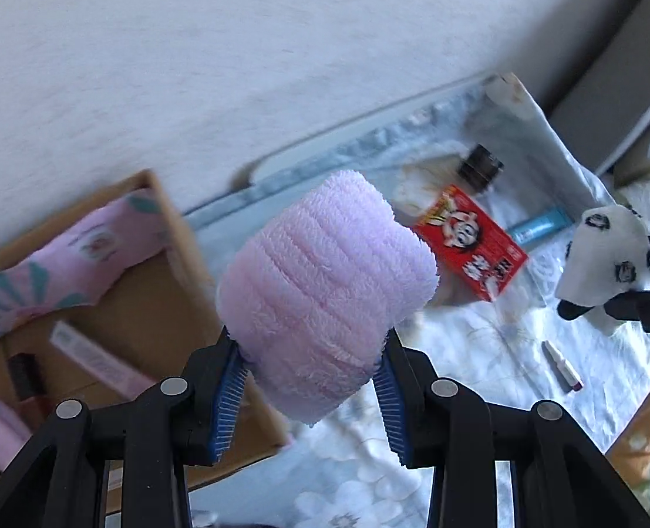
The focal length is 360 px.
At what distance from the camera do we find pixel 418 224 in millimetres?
303

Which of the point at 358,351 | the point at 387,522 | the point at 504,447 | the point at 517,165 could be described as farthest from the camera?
the point at 517,165

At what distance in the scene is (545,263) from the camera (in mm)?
314

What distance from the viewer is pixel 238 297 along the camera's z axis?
4.09 inches

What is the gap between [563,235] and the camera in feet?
1.063

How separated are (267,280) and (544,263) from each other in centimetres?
31.7

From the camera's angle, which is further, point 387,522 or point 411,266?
point 387,522

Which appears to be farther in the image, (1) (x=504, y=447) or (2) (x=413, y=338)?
(2) (x=413, y=338)

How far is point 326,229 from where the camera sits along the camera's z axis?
10.4 centimetres

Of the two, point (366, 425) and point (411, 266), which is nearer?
point (411, 266)

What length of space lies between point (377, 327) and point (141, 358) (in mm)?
249

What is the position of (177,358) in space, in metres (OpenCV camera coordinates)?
(-0.121, 0.079, 0.274)

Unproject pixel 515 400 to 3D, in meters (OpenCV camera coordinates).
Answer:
(0.171, 0.122, 0.273)

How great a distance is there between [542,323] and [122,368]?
377mm

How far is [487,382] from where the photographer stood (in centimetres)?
27.9

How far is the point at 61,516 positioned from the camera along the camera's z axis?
38 mm

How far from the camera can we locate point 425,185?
32.8 cm

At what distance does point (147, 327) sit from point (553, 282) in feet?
1.251

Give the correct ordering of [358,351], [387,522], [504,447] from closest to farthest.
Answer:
[504,447], [358,351], [387,522]

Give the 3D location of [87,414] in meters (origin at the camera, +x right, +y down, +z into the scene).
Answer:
(-0.053, 0.035, 0.064)

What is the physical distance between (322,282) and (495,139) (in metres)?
0.347

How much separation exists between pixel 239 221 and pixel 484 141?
0.903 ft

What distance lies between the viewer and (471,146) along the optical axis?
354 millimetres
